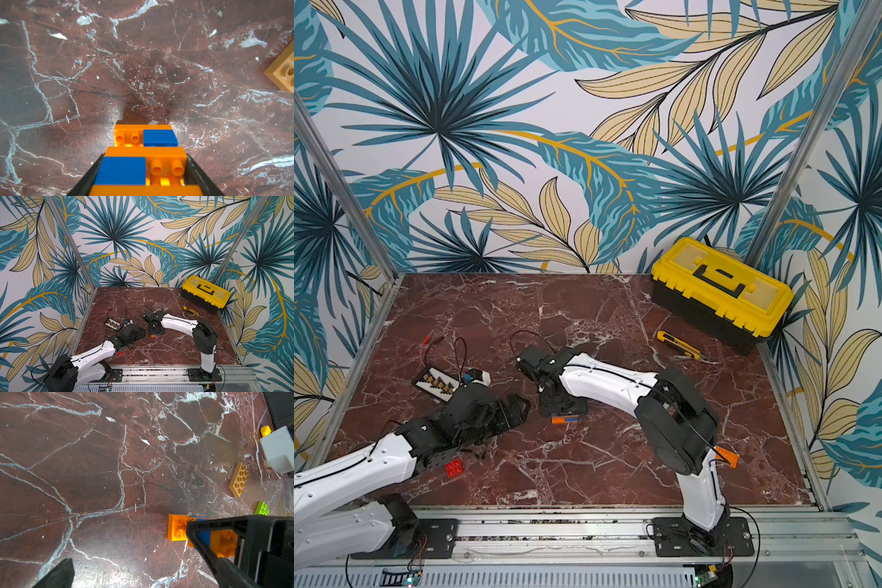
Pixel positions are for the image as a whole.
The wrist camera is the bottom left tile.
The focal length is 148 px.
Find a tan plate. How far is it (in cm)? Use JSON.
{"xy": [239, 480], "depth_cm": 29.4}
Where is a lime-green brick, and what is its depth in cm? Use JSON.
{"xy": [262, 508], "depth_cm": 35.3}
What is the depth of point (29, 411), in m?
0.13
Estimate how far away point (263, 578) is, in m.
0.10
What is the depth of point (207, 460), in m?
0.26
